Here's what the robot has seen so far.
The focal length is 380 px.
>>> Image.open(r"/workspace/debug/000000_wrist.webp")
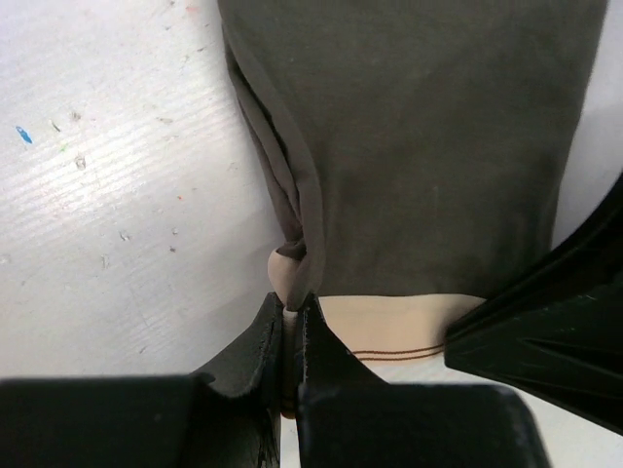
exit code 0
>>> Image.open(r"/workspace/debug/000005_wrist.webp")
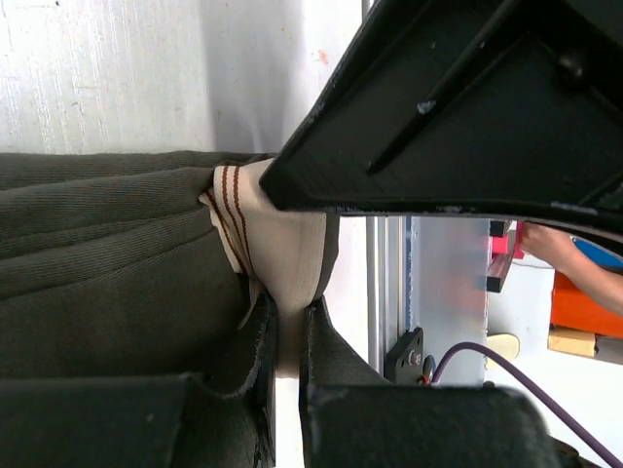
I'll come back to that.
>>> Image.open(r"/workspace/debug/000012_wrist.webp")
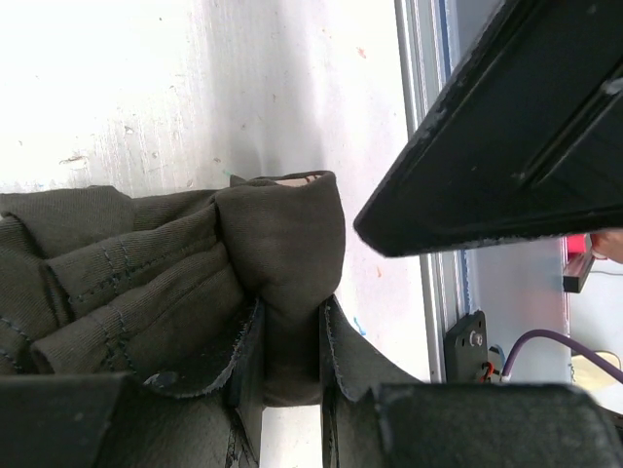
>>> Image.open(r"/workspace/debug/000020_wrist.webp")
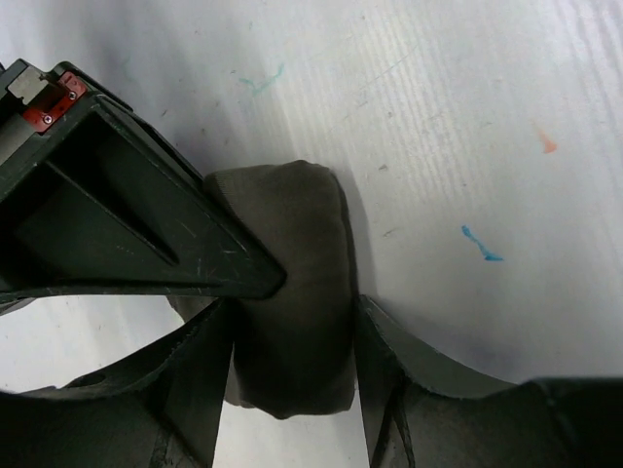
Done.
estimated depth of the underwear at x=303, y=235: 13.5 cm
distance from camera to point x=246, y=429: 19.8 cm
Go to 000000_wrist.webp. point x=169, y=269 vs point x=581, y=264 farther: Point x=169, y=269
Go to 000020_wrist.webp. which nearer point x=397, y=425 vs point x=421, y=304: Point x=397, y=425
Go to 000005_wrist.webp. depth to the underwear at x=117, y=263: 10.0 cm
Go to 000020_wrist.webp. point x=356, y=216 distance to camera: 14.8 cm
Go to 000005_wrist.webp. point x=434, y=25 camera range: 7.8 cm
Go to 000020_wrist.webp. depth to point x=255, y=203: 13.1 cm
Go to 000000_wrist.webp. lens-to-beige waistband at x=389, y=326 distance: 16.9 cm
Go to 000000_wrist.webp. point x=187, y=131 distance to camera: 14.3 cm
